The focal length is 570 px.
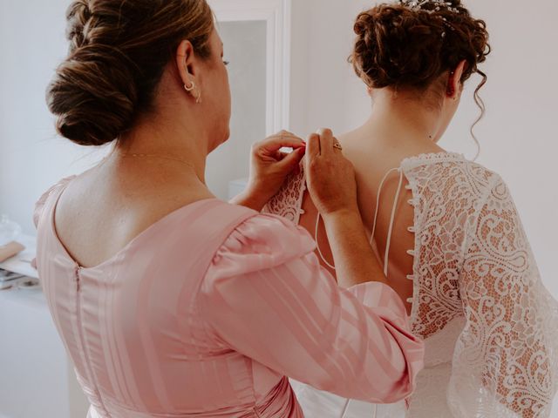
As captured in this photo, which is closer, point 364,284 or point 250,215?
point 250,215

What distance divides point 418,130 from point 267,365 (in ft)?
1.85

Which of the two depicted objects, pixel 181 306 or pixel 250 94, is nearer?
pixel 181 306

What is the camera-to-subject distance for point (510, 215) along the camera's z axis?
3.04 feet

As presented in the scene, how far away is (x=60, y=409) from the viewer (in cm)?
225

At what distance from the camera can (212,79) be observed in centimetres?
81

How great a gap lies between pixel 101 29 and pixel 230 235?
32 cm

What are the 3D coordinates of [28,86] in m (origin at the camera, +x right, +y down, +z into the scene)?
(-1.20, -0.59, 2.71)

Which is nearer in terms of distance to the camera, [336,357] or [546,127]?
[336,357]

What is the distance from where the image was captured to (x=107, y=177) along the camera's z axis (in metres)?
0.76

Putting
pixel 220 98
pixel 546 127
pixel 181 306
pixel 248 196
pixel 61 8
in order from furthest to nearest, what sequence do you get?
pixel 61 8 → pixel 546 127 → pixel 248 196 → pixel 220 98 → pixel 181 306

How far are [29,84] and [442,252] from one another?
93.6 inches

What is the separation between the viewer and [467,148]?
1987 mm

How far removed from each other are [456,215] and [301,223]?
0.33m

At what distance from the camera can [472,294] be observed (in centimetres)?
94

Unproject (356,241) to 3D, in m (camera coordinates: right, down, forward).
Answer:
(0.13, 0.05, 0.93)

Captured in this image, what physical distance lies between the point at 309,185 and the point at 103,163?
0.36 metres

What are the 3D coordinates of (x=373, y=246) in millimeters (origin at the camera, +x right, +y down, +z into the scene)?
(176, 70, 1050)

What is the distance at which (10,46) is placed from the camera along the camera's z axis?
272cm

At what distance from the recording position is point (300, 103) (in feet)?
7.22

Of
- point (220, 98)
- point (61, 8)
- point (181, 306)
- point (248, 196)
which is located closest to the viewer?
point (181, 306)

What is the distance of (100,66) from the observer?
2.37ft

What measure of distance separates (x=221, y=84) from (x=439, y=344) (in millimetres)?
659
